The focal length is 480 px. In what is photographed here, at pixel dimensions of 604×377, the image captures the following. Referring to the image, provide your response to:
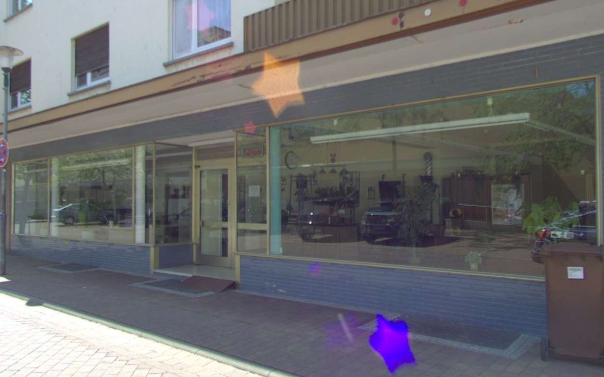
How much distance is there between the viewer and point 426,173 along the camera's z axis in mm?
11327

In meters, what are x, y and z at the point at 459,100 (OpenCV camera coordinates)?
(1.97, -1.07, 6.10)

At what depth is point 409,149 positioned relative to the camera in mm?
11889

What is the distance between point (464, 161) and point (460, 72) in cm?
689

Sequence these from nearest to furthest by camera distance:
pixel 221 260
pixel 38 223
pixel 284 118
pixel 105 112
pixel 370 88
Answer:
pixel 370 88, pixel 284 118, pixel 105 112, pixel 221 260, pixel 38 223

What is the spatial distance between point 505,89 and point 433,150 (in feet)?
19.6

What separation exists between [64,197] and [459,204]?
11932 mm

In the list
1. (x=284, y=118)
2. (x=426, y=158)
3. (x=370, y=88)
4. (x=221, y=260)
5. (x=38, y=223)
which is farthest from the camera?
(x=38, y=223)

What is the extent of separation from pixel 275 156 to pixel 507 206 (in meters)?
5.77

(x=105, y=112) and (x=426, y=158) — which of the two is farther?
(x=426, y=158)

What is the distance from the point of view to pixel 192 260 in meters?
10.3

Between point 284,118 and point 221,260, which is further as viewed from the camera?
point 221,260

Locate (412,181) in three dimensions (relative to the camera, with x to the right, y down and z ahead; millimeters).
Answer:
(2687, -168, 11834)

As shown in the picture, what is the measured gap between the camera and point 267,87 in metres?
7.16

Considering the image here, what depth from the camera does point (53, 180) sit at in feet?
40.6

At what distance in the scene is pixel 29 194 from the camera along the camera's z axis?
14.1 metres

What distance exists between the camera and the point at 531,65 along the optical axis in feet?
17.6

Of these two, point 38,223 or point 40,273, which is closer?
point 40,273

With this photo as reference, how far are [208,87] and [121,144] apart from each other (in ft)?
14.0

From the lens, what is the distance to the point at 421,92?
20.2 feet

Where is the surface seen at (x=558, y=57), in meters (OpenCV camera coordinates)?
(2.74, -1.36, 5.26)

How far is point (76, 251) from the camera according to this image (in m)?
11.3

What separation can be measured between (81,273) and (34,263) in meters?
2.34
